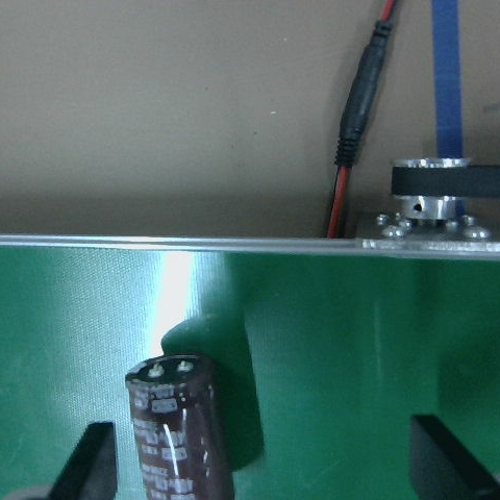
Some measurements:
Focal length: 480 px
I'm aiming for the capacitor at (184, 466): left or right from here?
Left
